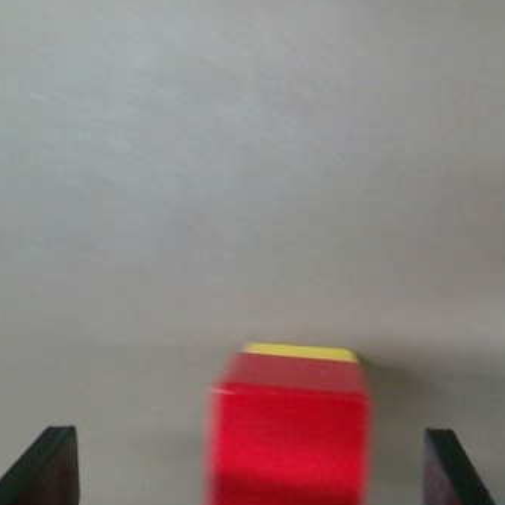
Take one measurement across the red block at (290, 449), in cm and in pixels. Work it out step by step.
Real span: about 5.1 cm
Edge pixels: (209, 444), (366, 455)
Span in pixels = sqrt((366 - 209)^2 + (455 - 444)^2) = 157 px
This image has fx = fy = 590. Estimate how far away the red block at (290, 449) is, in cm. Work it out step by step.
Depth = focal length * real span / span in pixels = 590 * 5.1 / 157 = 19.2 cm
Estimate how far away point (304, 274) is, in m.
0.279
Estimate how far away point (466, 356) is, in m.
0.276
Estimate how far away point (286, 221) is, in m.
0.279
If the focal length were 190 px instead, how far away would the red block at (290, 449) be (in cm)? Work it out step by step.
Depth = focal length * real span / span in pixels = 190 * 5.1 / 157 = 6.2 cm
